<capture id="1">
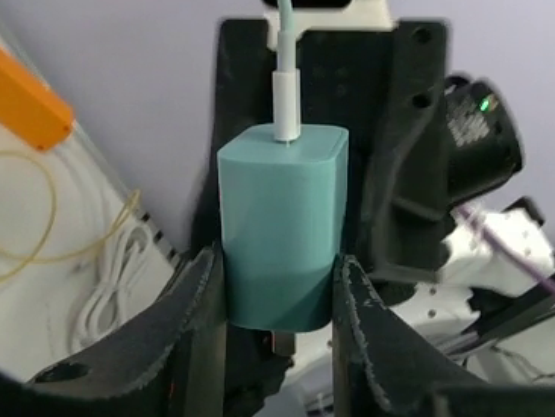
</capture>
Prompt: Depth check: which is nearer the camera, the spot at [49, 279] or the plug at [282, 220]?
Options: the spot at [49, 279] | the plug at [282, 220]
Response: the plug at [282, 220]

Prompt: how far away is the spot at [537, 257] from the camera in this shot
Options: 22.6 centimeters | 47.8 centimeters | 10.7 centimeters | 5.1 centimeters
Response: 47.8 centimeters

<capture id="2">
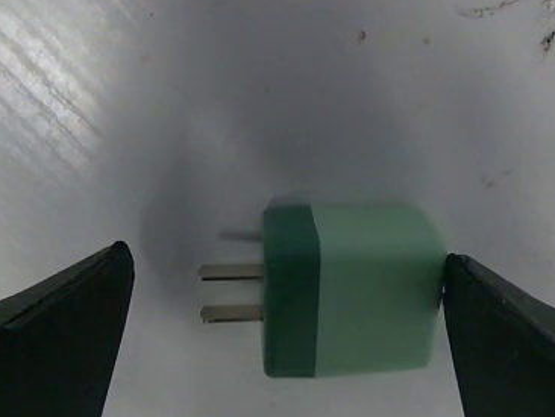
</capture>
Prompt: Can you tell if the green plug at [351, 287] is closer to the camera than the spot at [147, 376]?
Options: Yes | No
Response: Yes

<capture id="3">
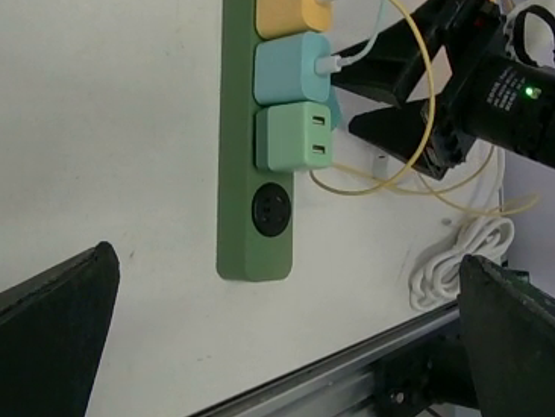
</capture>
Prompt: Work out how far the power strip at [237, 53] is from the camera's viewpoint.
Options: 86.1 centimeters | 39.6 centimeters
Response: 39.6 centimeters

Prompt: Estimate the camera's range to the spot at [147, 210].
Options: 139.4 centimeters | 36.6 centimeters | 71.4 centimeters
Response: 36.6 centimeters

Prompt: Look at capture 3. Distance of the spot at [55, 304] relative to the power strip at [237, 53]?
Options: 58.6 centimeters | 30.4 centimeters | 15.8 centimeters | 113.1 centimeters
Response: 30.4 centimeters

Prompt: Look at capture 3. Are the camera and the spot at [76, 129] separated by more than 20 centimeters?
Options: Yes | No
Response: Yes

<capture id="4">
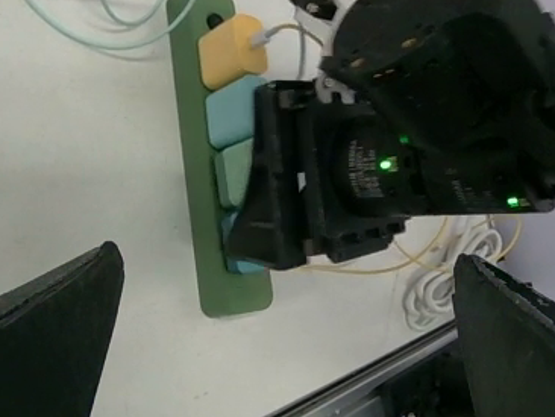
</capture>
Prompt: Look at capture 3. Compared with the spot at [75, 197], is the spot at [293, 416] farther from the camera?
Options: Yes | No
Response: Yes

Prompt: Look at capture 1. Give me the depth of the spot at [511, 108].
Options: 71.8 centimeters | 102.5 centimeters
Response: 71.8 centimeters

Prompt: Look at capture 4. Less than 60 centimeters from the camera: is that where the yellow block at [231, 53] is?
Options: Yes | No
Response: Yes

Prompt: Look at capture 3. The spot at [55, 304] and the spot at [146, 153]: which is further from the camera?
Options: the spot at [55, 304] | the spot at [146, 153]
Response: the spot at [146, 153]

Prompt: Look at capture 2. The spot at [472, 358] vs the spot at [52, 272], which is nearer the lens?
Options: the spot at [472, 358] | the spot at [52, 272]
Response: the spot at [472, 358]

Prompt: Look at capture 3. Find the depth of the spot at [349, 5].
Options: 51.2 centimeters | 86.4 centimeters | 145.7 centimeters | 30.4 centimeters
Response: 51.2 centimeters

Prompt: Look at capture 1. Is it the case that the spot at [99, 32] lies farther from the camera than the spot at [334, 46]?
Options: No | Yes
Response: Yes

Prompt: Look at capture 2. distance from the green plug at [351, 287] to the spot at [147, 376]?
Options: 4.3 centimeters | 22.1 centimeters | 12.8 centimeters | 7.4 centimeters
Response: 7.4 centimeters

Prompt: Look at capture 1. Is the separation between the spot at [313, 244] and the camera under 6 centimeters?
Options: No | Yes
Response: No

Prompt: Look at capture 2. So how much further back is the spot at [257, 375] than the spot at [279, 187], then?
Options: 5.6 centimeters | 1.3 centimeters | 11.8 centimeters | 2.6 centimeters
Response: 2.6 centimeters

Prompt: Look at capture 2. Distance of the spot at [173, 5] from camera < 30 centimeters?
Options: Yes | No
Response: Yes

